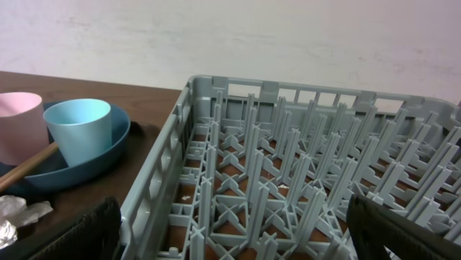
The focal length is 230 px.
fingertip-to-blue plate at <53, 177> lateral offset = 7.8 inches to the left
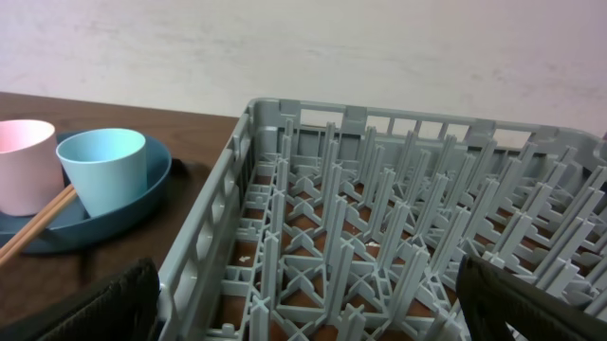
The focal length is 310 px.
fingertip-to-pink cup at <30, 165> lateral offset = 10.2 inches to the left
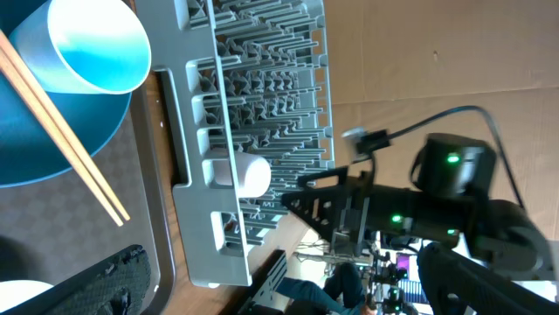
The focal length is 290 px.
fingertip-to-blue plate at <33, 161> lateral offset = 7.5 inches to the left
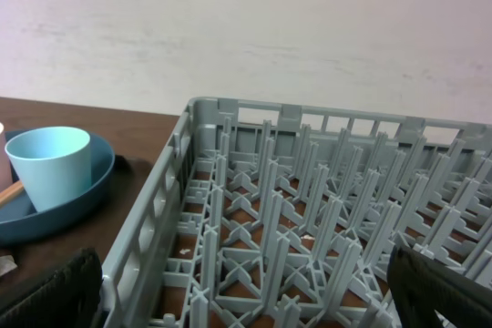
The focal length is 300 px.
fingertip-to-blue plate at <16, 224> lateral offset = 7.8 inches to the left
